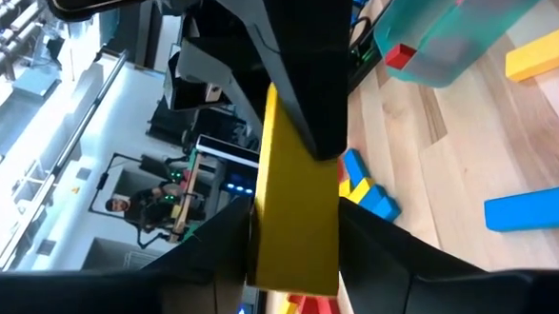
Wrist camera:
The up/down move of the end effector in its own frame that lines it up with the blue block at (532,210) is 6 centimeters down.
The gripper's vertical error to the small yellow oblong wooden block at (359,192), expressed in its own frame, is 14 centimeters down.
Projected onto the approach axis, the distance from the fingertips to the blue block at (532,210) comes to 11 centimeters.
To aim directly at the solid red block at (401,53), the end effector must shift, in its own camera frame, up.
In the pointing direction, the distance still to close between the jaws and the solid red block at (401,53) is 26 centimeters.
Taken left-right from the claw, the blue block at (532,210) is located 19 centimeters right.
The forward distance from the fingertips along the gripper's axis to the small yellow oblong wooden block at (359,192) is 31 centimeters.
